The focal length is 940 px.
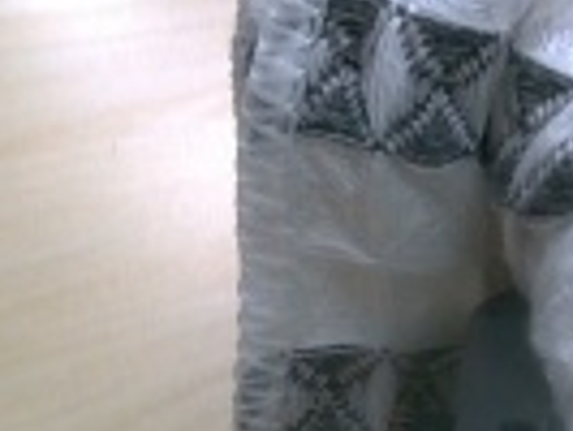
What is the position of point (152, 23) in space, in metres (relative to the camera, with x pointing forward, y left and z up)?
(0.408, 0.050, 0.076)

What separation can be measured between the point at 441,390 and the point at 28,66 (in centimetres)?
30.2

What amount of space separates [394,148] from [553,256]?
1.8 centimetres

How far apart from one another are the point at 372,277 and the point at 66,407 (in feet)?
0.555

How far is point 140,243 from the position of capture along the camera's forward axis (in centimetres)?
29.9

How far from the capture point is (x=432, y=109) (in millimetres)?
87

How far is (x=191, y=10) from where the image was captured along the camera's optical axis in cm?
41.9

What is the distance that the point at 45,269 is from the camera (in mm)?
289

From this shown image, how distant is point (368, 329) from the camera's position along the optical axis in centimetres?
9.9

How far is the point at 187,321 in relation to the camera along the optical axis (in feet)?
0.891

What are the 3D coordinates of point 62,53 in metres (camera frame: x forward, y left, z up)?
(0.386, 0.079, 0.059)

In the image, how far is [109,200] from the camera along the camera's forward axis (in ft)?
1.033

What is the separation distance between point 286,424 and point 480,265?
0.100 ft

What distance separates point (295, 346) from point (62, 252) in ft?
0.666

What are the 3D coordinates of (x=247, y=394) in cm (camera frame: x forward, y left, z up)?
(10.8, 0.4, -2.0)

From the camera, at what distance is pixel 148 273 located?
0.945 feet

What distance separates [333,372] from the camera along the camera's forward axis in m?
0.102
